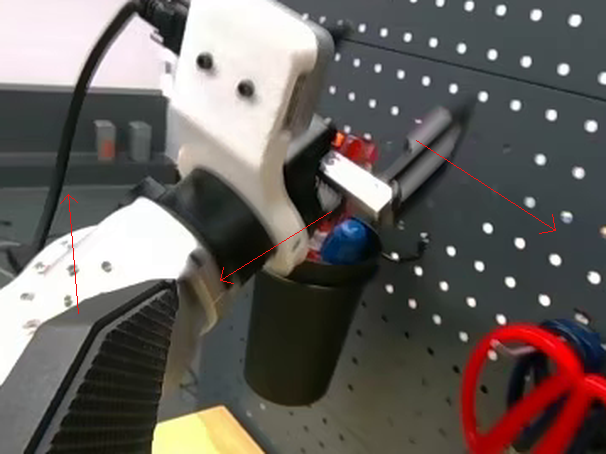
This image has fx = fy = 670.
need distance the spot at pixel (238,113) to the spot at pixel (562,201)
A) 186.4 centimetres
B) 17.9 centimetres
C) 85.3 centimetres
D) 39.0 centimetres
B
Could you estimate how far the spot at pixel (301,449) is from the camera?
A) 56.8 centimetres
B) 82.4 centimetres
A
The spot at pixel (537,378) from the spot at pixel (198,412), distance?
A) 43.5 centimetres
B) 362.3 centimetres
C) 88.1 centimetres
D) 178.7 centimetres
A
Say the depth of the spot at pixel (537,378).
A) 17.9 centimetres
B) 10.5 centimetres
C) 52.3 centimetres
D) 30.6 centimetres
D
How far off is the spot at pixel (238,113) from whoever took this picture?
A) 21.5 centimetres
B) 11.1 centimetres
A
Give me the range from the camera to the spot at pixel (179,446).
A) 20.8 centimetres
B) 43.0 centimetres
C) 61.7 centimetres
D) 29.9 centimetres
C
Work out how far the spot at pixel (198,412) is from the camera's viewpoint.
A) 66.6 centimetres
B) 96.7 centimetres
A
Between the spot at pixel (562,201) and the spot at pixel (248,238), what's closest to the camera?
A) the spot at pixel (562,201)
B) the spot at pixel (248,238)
B
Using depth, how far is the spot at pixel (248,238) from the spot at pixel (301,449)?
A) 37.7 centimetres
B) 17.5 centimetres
A
